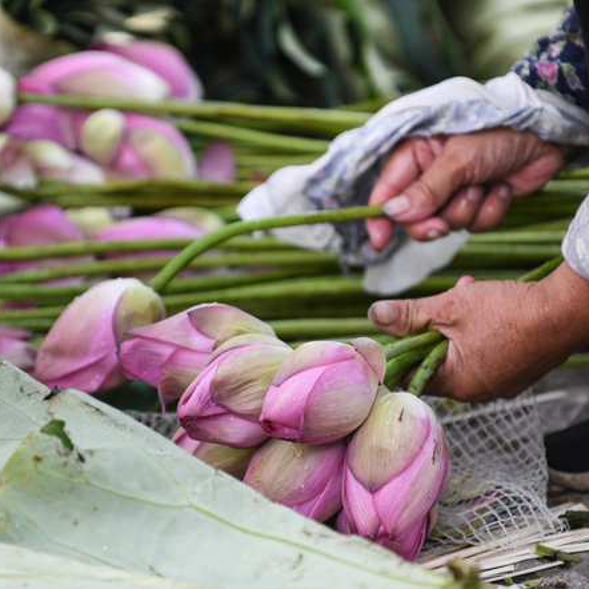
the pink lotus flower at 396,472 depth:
25.5 inches
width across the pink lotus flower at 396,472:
2.4 inches
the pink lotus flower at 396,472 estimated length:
3.7 inches
